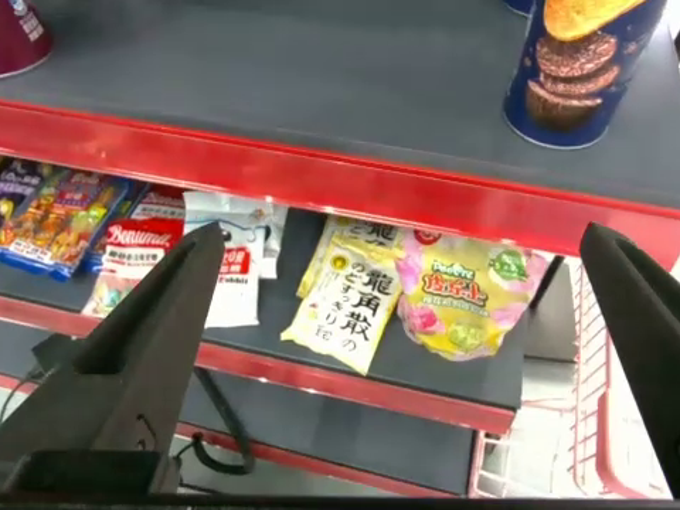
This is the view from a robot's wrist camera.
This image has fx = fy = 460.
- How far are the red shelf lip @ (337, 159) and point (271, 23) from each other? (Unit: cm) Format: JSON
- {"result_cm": 16}
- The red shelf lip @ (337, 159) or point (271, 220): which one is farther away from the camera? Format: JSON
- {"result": "point (271, 220)"}
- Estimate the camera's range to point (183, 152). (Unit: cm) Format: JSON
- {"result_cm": 31}
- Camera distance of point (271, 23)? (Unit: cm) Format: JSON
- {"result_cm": 38}
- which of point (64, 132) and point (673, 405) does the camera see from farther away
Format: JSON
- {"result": "point (64, 132)"}
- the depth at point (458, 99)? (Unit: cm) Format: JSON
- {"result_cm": 31}
